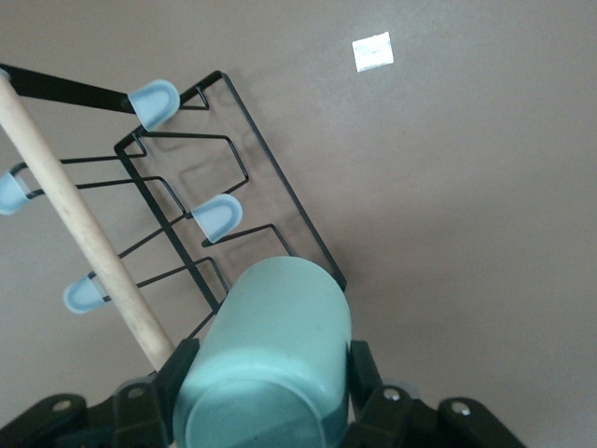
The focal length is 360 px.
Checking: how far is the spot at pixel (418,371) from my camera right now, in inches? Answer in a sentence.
The z-distance from the camera to the spot at pixel (418,371) is 13.5 inches.
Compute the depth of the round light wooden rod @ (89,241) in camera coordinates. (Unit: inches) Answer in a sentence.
From the lens, the round light wooden rod @ (89,241) is about 5.9 inches away.
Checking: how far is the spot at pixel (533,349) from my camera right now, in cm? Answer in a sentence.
The spot at pixel (533,349) sits 32.0 centimetres from the camera.
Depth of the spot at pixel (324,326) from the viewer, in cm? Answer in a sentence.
From the viewpoint of this photo, the spot at pixel (324,326) is 14.7 centimetres away.
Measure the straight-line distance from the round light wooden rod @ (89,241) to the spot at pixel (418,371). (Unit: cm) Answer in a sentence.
Measured point to point, the round light wooden rod @ (89,241) and the spot at pixel (418,371) are 30.9 centimetres apart.
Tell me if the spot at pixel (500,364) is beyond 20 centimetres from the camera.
Yes.
